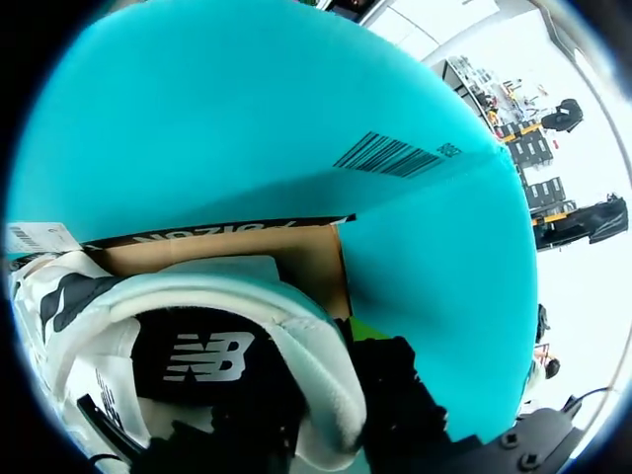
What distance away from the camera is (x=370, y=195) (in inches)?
3.95

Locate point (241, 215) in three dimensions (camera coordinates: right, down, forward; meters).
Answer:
(-0.045, -0.014, 0.098)

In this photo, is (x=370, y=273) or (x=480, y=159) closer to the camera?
(x=480, y=159)

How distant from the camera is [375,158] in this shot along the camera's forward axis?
63 millimetres

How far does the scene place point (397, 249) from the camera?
0.392 ft

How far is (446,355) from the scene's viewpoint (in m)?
0.09

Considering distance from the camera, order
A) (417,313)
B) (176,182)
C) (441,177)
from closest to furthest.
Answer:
(176,182) → (441,177) → (417,313)

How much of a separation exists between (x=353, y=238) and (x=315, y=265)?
38 millimetres

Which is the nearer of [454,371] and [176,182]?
[176,182]

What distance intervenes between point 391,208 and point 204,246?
127 millimetres

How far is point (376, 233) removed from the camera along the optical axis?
134 millimetres

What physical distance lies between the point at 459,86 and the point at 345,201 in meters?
3.21

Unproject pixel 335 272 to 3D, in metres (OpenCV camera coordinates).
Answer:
(0.004, 0.025, 0.175)

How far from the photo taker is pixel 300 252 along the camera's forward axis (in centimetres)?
16.2

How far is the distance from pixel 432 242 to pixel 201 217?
0.380 ft

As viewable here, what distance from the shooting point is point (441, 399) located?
0.09m

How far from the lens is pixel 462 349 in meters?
0.08

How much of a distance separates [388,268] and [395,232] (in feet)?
0.08

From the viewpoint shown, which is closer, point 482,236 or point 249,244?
point 482,236

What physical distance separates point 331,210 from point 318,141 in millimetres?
73

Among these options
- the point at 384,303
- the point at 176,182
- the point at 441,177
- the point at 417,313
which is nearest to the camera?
the point at 176,182

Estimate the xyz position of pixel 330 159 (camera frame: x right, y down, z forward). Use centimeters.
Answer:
(0.0, -2.6, 6.1)

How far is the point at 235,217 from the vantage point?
9.9 cm
